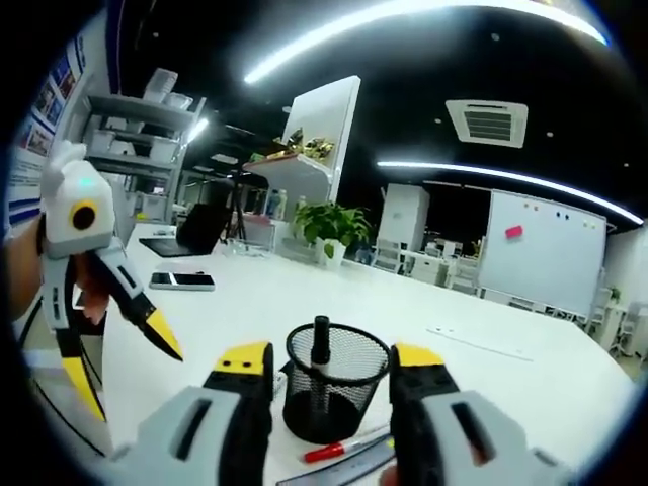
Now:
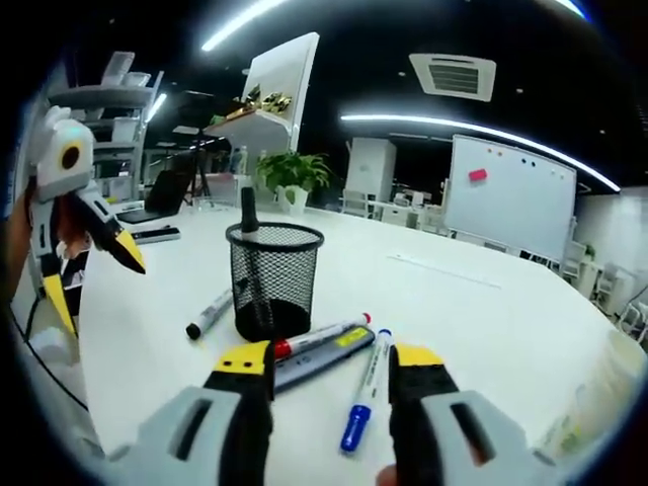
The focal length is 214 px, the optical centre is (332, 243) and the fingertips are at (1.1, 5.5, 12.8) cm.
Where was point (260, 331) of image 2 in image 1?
[312, 425]
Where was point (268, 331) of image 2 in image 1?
[321, 429]
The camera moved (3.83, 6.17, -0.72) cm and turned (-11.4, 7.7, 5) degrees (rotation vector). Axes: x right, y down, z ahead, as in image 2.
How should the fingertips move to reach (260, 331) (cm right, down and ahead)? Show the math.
In image 1: (312, 425)
Lens distortion: too large to triangulate
Depth ≈ 16.8 cm
Right of the camera ≈ -6.3 cm
Down from the camera ≈ 7.7 cm
From the fingertips = (right, down, depth) - fingertips = (-6.3, 7.7, 16.8) - (1.1, 5.5, 12.8) = (-7.4, 2.2, 4.0) cm
Between the fingers? no
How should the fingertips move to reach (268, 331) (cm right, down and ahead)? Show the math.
In image 1: (321, 429)
Lens distortion: too large to triangulate
Depth ≈ 17.0 cm
Right of the camera ≈ -5.6 cm
Down from the camera ≈ 7.7 cm
From the fingertips = (right, down, depth) - fingertips = (-5.6, 7.7, 17.0) - (1.1, 5.5, 12.8) = (-6.7, 2.2, 4.2) cm
Between the fingers? no
